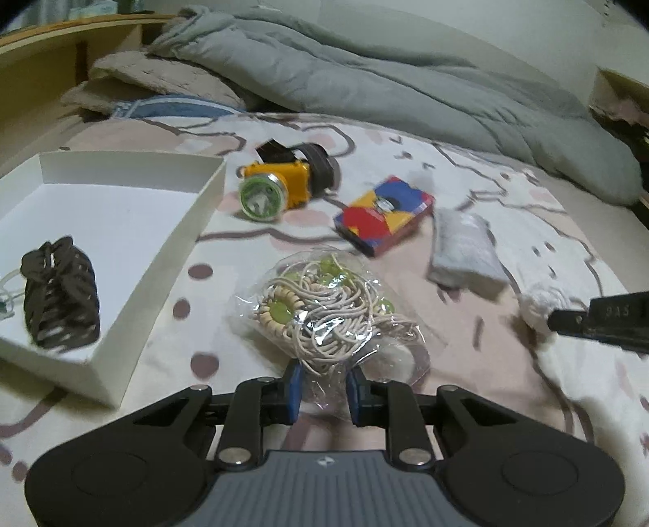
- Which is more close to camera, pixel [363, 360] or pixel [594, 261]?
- The closer one is pixel [363, 360].
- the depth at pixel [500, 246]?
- The camera is 34.7 cm from pixel [500, 246].
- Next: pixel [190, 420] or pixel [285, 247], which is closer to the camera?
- Pixel [190, 420] is in front.
